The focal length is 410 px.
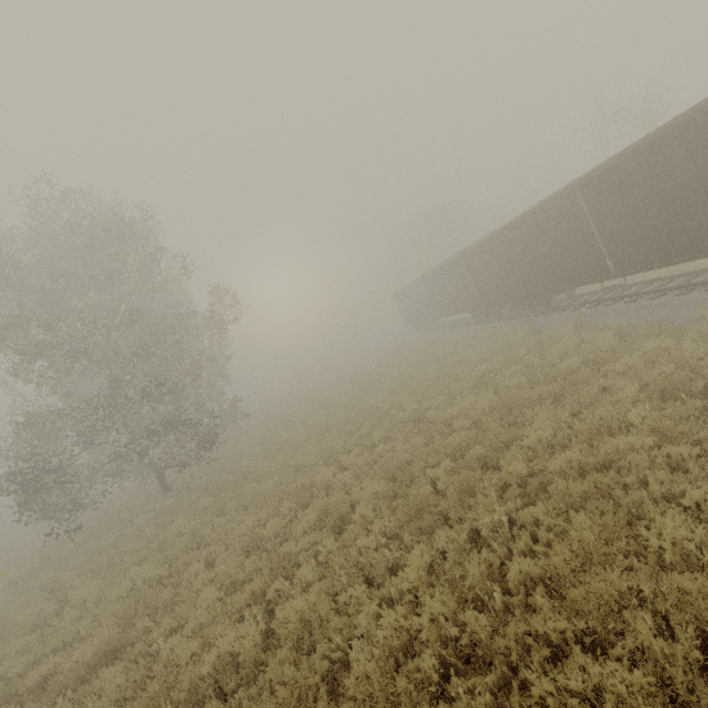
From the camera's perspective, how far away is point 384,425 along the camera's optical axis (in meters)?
14.7

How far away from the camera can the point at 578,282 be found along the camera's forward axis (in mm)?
15919

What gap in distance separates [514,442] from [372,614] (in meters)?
4.65

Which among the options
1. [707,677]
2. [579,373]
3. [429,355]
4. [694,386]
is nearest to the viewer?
[707,677]

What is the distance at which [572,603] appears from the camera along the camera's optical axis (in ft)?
14.7

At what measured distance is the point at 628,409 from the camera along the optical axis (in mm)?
7919

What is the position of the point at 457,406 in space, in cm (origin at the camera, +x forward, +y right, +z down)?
(1337, 341, 166)

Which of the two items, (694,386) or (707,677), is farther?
(694,386)

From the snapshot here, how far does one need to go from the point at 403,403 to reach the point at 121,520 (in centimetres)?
1398

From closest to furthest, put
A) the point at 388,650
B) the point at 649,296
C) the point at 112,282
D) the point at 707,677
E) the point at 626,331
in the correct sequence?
the point at 707,677, the point at 388,650, the point at 626,331, the point at 649,296, the point at 112,282

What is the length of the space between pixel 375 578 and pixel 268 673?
83.3 inches

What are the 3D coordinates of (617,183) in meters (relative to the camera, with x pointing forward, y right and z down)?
(12.27, 8.28, -5.36)

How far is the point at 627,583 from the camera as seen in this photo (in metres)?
4.52

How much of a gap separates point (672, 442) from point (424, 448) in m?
5.68

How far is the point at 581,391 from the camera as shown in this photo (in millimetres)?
9284

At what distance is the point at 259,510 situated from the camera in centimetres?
1319

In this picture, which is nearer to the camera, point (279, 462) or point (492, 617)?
point (492, 617)

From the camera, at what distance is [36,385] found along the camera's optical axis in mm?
18143

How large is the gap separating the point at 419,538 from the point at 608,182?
12.3 m

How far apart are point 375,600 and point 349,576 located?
0.85m

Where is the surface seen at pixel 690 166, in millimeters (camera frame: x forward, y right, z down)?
(10114, 8810, -4898)

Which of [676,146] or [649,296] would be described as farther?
[649,296]
